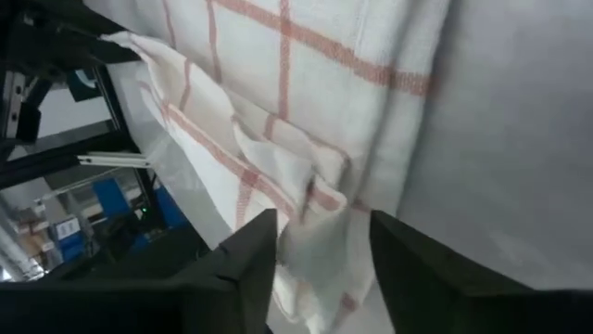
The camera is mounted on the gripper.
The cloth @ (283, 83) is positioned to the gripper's left.
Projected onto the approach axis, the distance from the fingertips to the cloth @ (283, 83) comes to 5.6 centimeters.
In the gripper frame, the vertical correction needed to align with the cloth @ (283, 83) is 4.3 centimeters up.
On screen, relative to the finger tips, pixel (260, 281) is lower.
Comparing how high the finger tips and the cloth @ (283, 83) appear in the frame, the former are lower.
